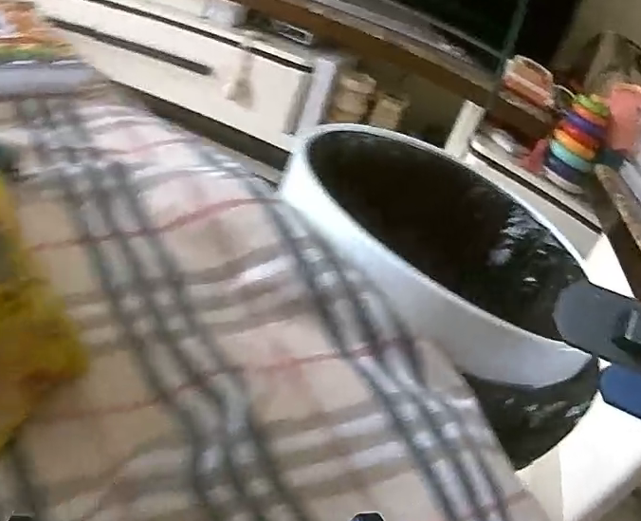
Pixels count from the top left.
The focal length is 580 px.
### I want to know how far the spot at pixel (48, 227) is from the camera. Report lengths in centimeters. Leave out the unit.
21.3

### What's the camera depth reading for the spot at pixel (427, 218), in centimeters? Leave out the unit.
41.2

### Depth estimate for the spot at pixel (173, 130), please. Report lengths in centimeters. Leave out the unit.
31.2

### i need the depth for the spot at pixel (301, 434)
Report lengths in centimeters. Leave out the unit.
18.5

